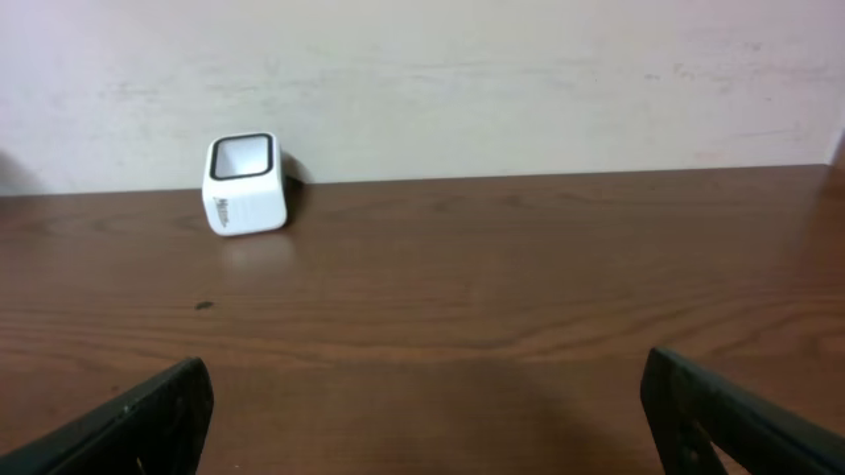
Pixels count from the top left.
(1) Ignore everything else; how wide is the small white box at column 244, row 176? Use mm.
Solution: 86 millimetres.
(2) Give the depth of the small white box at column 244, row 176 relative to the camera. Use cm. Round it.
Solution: 48 centimetres.
